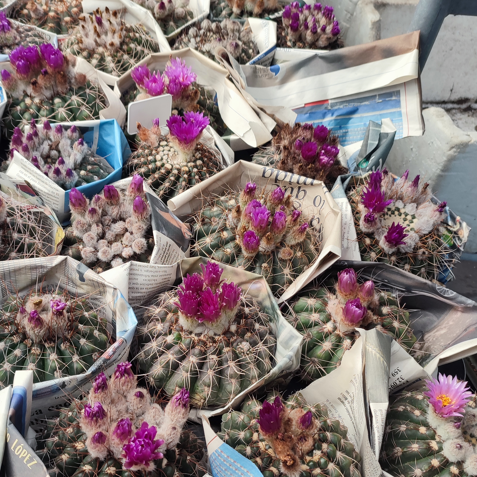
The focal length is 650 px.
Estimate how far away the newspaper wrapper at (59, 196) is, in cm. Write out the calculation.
Edge pixels: (13, 178), (125, 137)
True size ≈ 13.5 cm
Size in the image = √((125 − 13)² + (178 − 137)²) = 119 px
Depth = focal length × true size ÷ size in the image = 650 × 13.5 ÷ 119 = 73.7 cm
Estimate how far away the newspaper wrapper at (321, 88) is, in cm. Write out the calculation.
Edge pixels: (246, 89), (418, 63)
True size ≈ 22.0 cm
Size in the image = √((418 − 246)² + (89 − 63)²) = 174 px
Depth = focal length × true size ÷ size in the image = 650 × 22.0 ÷ 174 = 82.2 cm
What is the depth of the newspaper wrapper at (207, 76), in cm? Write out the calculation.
Edge pixels: (122, 74), (272, 137)
True size ≈ 20.6 cm
Size in the image = √((272 − 122)² + (137 − 74)²) = 163 px
Depth = focal length × true size ÷ size in the image = 650 × 20.6 ÷ 163 = 82.1 cm
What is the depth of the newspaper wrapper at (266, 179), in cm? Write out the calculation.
Edge pixels: (219, 172), (329, 267)
True size ≈ 16.0 cm
Size in the image = √((329 − 219)² + (267 − 172)²) = 145 px
Depth = focal length × true size ÷ size in the image = 650 × 16.0 ÷ 145 = 71.7 cm
